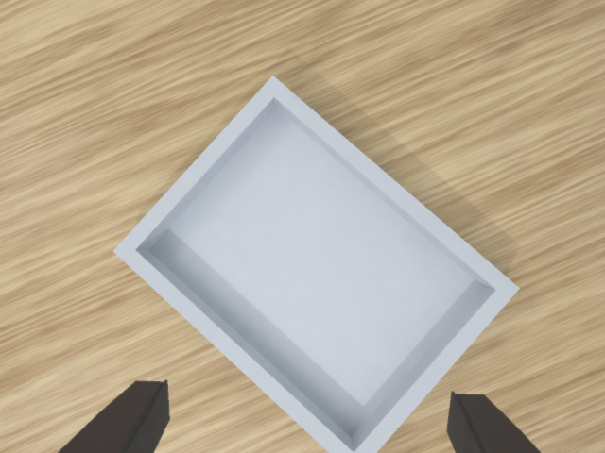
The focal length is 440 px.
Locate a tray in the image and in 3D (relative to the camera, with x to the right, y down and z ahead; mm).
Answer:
(316,273), at (7, 23, 214)

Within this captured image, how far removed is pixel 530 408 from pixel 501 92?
0.508 feet

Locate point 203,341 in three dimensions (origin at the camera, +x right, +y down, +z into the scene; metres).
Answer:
(-0.049, 0.057, 0.217)

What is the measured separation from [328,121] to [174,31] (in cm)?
9.3

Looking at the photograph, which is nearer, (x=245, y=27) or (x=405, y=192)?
(x=405, y=192)

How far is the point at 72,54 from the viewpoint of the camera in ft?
0.752

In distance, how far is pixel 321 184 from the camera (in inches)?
8.54

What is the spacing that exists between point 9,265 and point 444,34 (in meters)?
0.250

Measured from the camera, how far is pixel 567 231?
0.214 m

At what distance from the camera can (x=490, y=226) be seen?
0.216m

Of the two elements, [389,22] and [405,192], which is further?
[389,22]

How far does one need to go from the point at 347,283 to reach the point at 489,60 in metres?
0.133

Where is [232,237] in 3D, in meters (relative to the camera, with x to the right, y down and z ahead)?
(-0.035, 0.005, 0.217)

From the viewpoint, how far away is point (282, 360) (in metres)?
0.212

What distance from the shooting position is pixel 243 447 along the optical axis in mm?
213

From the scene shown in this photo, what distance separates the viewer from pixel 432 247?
0.213 metres

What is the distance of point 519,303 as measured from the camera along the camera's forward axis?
213mm
